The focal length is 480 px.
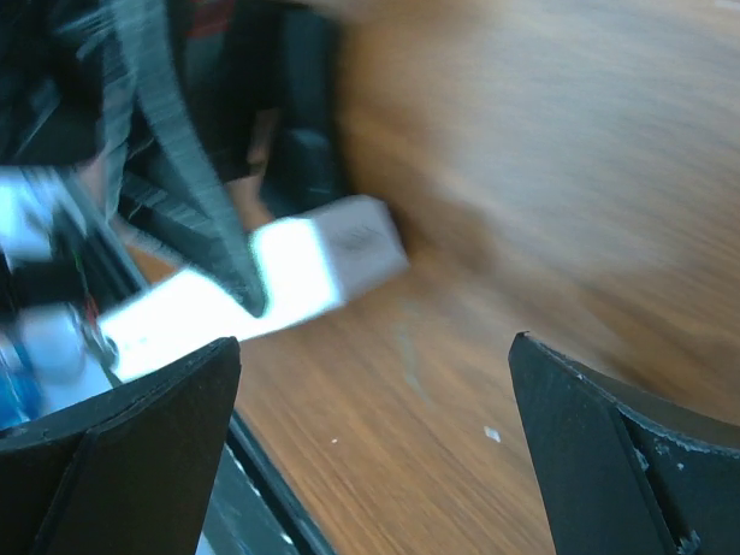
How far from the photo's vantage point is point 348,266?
18.4 cm

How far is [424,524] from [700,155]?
0.693 feet

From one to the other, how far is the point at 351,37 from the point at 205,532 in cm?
41.5

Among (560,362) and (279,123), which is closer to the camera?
(560,362)

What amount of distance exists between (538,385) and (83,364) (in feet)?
2.019

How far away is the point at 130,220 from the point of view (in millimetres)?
203

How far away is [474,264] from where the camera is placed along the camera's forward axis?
204 mm

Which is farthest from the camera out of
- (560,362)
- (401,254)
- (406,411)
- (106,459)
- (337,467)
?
(337,467)

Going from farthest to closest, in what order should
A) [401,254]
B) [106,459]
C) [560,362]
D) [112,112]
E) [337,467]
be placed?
[337,467] → [401,254] → [112,112] → [560,362] → [106,459]

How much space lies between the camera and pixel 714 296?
0.147 metres

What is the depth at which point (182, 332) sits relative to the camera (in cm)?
22.7

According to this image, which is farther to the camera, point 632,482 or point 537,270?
point 537,270

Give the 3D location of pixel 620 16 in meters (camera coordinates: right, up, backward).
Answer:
(0.082, 0.085, -0.154)

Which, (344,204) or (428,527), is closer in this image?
(344,204)

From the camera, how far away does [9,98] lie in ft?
0.730

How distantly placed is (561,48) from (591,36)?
10mm

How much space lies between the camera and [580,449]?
0.318 ft

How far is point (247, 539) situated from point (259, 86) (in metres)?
0.337

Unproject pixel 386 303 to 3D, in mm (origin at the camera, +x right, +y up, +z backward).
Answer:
(9, -13, -241)

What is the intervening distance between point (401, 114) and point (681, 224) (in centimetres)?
12.4

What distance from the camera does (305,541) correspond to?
32.9 cm

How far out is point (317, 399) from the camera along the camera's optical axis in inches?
11.48

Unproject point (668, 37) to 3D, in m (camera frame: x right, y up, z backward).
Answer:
(0.093, 0.075, -0.146)
